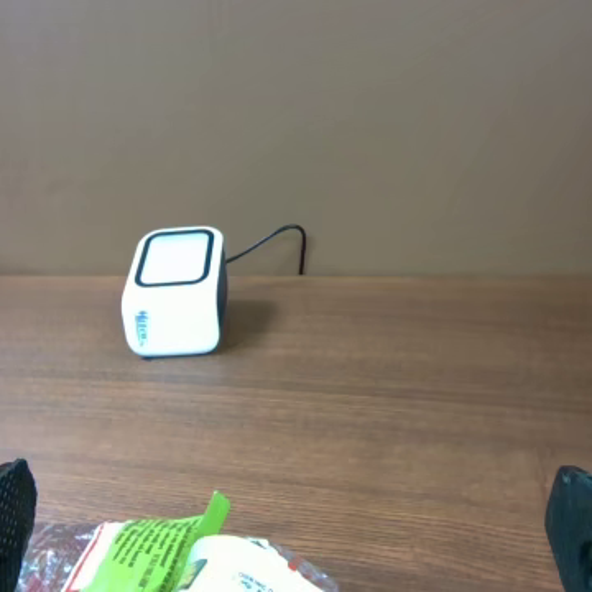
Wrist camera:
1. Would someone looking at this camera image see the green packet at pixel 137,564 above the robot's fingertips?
no
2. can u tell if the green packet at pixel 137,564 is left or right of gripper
left
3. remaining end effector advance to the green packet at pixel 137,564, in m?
approximately 0.107 meters
